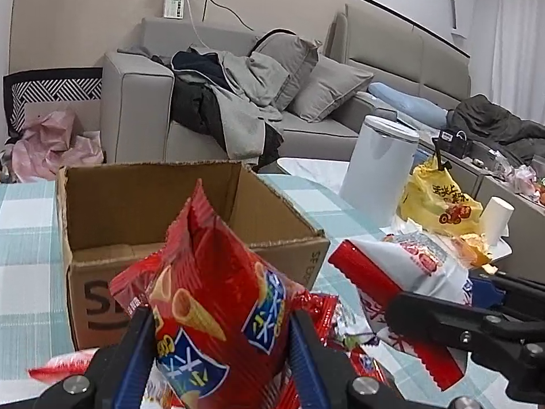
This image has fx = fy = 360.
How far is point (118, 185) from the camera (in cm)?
40.6
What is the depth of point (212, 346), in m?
0.103
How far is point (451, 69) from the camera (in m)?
3.108
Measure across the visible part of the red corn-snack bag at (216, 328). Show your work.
Physical size ≈ 5.1 cm
Edges: (166, 378), (277, 271)
Size in pixels = √((277 - 166)² + (378 - 271)²) = 154 px
